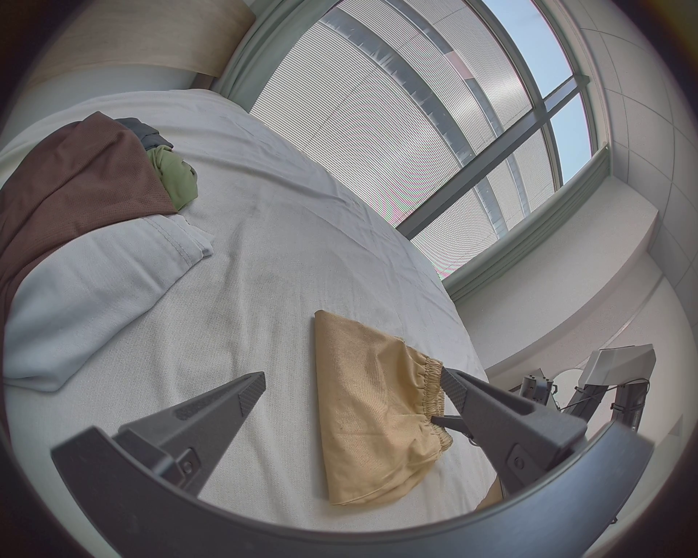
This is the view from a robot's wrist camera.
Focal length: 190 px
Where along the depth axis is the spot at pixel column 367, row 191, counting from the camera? 123.0 cm
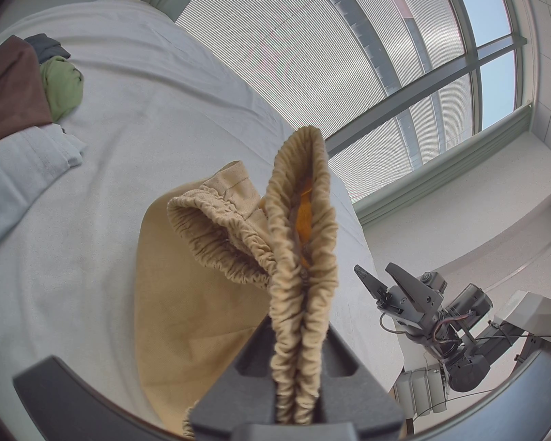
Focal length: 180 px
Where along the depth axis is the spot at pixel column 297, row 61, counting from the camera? 83.6 cm
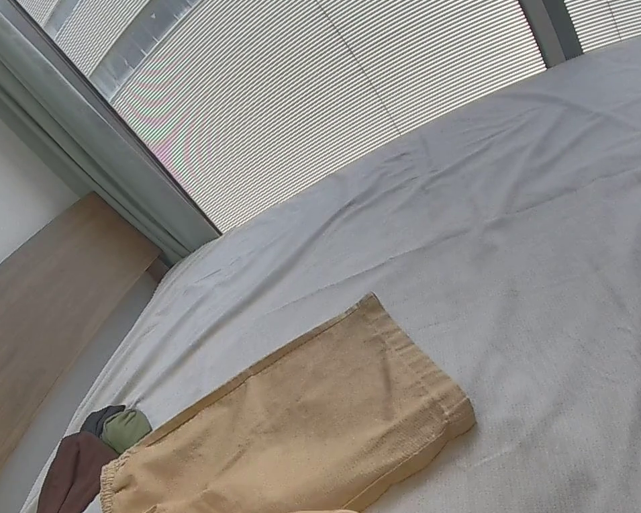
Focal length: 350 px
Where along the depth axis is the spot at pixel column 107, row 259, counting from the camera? 119.4 cm
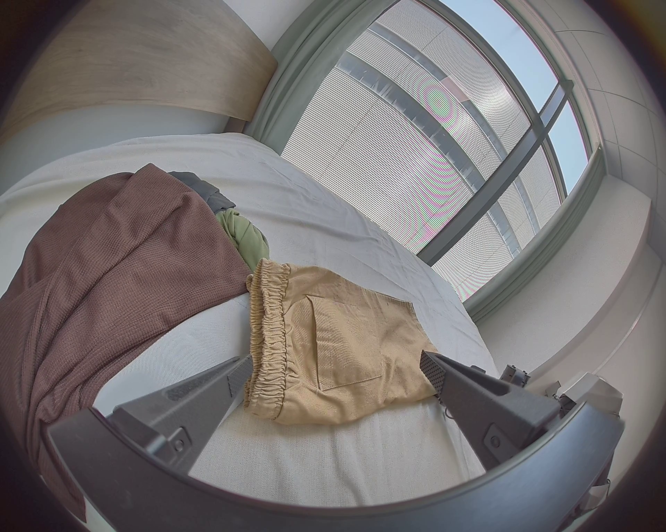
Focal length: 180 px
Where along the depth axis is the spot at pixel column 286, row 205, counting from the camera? 49.5 cm
